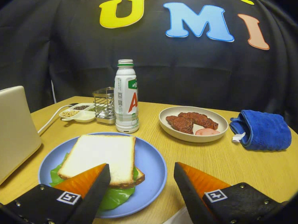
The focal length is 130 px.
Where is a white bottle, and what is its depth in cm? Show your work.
Position in the image: (126, 97)
Opposite edges: (113, 96), (137, 95)
Size in pixels = √((137 − 113)² + (96 − 95)²) = 24 px
Actual size ≈ 5.6 cm
Distance = focal length × actual size / size in pixels = 130 × 5.6 / 24 = 30.3 cm
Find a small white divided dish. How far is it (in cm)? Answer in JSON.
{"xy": [79, 113], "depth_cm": 41.9}
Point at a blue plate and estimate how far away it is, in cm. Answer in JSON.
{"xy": [153, 165], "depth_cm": 20.7}
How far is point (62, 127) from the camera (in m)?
0.353
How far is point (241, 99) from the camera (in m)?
0.528
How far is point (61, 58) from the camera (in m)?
0.718
